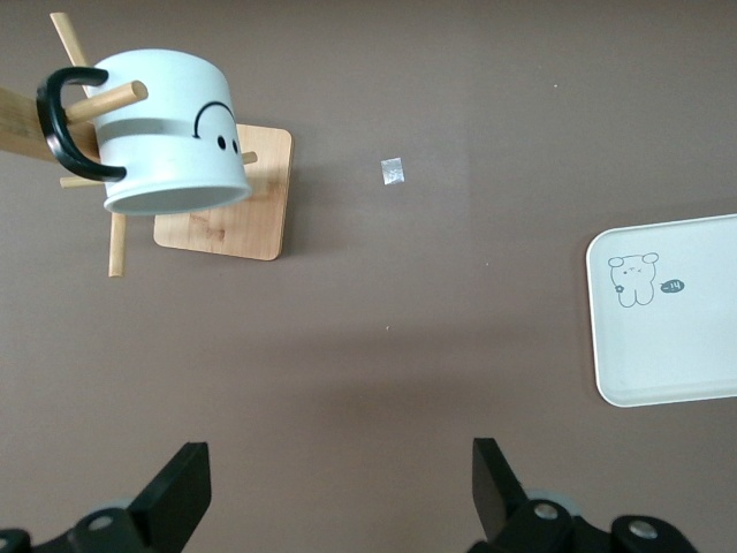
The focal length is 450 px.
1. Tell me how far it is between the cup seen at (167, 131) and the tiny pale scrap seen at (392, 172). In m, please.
~0.320 meters.
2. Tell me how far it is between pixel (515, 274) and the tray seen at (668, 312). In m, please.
~0.191 meters.
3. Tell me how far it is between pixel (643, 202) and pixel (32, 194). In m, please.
~0.757 meters.
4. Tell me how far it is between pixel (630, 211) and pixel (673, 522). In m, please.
~0.393 meters.
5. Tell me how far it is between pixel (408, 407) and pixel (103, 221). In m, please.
~0.453 meters.
